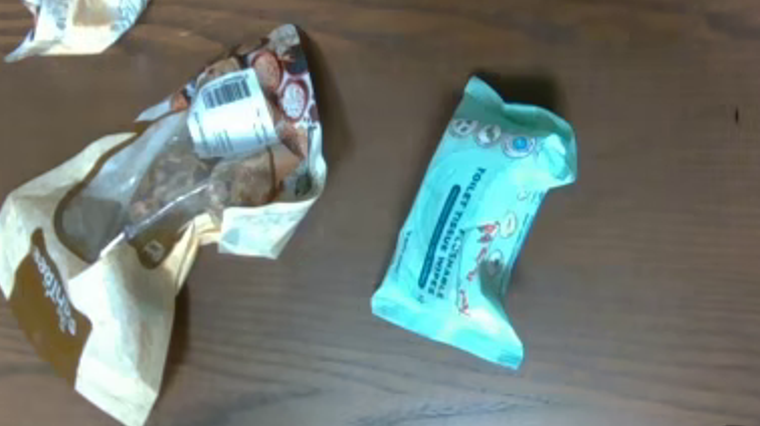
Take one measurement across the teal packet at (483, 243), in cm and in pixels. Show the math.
Physical size ≈ 11.2 cm
Edges: (442, 340), (541, 109)
Size in pixels = sqrt((541 - 442)^2 + (340 - 109)^2) = 251 px
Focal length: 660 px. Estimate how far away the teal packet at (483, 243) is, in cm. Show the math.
Distance from the camera = focal length * physical size / size in pixels = 660 * 11.2 / 251 = 29.5 cm
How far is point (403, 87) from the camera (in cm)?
33.6
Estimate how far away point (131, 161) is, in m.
0.357
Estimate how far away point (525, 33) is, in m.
0.323
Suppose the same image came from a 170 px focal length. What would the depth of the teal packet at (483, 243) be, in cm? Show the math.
Distance from the camera = focal length * physical size / size in pixels = 170 * 11.2 / 251 = 7.6 cm
